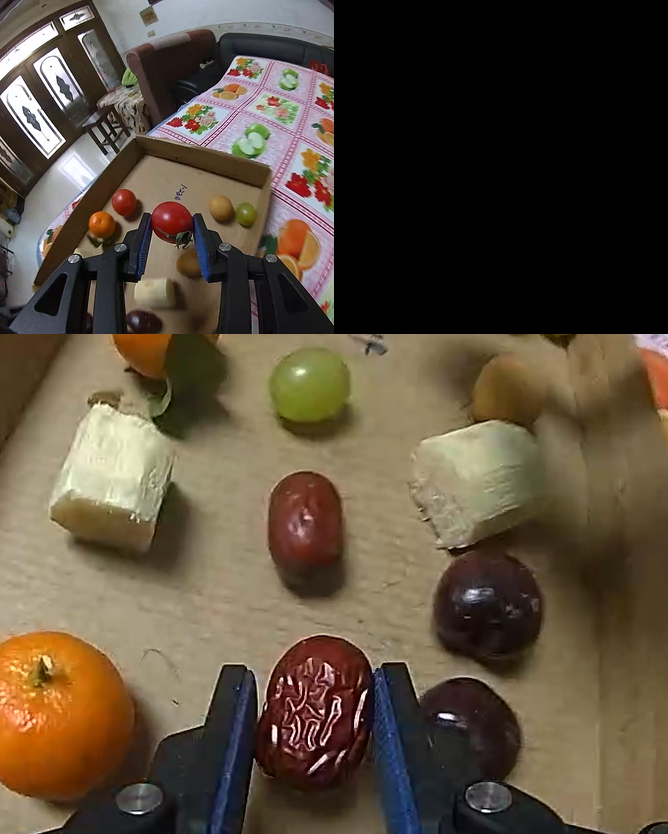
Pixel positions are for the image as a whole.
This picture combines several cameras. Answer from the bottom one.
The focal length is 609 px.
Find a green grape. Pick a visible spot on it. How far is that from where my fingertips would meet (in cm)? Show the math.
Where the fingertips would meet: at (310, 685), depth ≈ 13.1 cm
Green grape: at (309, 381), depth ≈ 17.5 cm
Ahead = object depth - fingertip depth = 17.5 - 13.1 = 4.4 cm
Right of the fingertips ≈ 0.0 cm
Down from the fingertips ≈ -7.7 cm
Straight-line distance = √(ahead² + right² + down²) = √(4.4² + 0.0² + (-7.7)²) = 8.9 cm
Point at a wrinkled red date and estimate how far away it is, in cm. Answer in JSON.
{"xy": [313, 725], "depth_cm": 11.1}
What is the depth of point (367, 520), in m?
0.176
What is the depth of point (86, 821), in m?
0.073
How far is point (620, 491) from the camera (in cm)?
18.9
